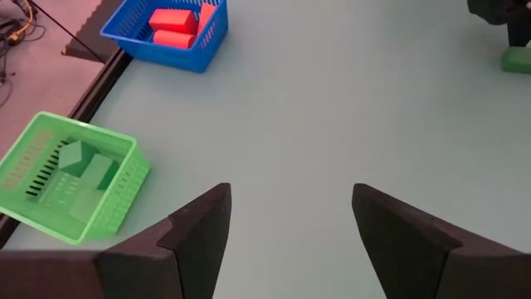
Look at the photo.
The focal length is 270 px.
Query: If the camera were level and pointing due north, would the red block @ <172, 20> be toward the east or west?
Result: West.
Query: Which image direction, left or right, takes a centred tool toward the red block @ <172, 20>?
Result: Left.
